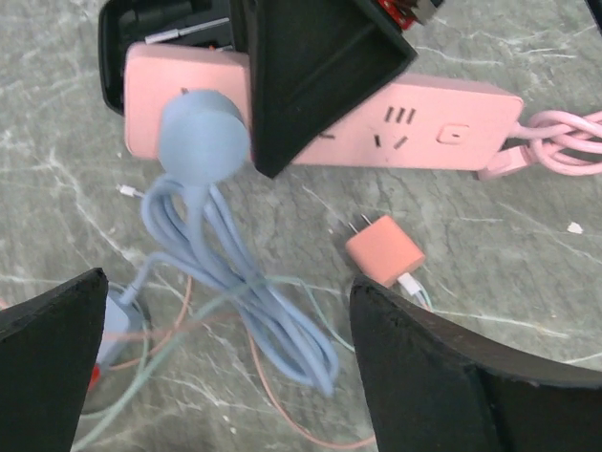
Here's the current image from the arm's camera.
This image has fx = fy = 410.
Operator: I'm wondering whether the small pink charger is less wide than 0.08 m. Return a boolean.
Robot: true
